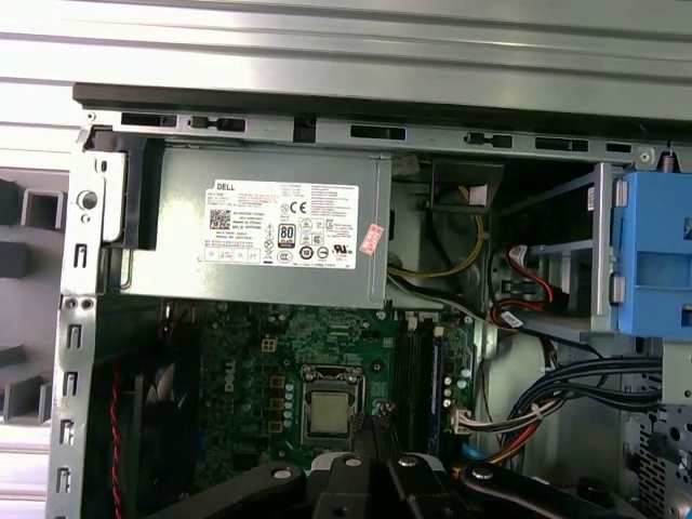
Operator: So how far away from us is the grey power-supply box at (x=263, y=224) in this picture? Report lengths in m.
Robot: 0.216 m
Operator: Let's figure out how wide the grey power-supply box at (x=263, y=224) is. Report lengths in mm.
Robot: 78 mm
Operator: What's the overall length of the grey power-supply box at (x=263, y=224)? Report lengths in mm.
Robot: 116 mm
